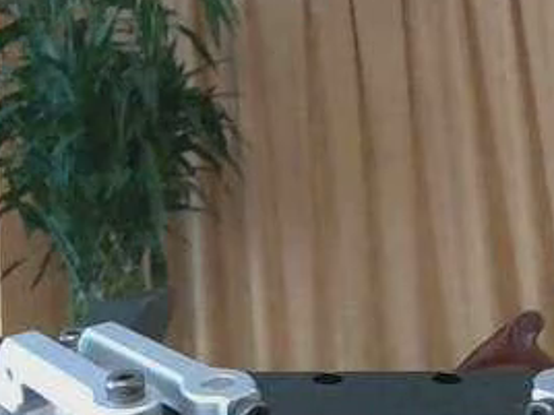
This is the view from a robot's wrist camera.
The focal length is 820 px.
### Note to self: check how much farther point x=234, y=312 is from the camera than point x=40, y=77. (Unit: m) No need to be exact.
0.7 m

